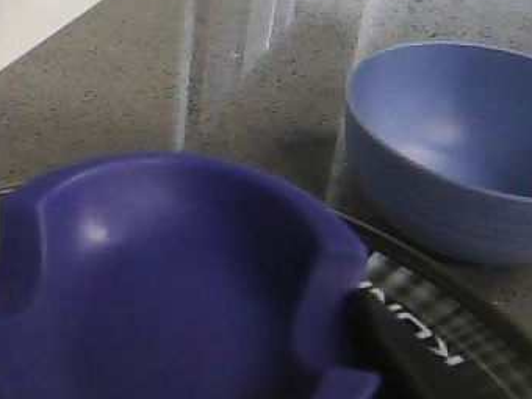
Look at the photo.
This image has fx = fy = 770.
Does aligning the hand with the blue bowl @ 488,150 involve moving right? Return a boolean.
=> True
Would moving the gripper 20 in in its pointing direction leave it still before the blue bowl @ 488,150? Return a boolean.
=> False
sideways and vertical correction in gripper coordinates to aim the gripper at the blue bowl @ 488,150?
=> Right 7.4 in; down 3.8 in
